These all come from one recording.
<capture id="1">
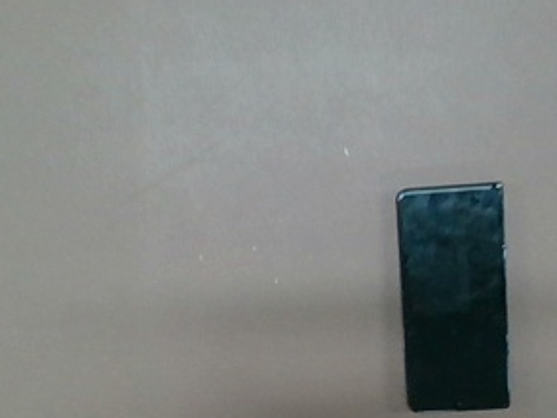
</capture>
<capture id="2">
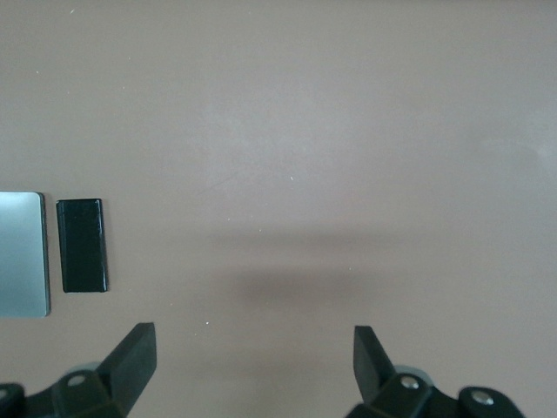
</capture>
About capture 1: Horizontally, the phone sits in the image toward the right.
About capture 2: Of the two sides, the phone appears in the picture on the left.
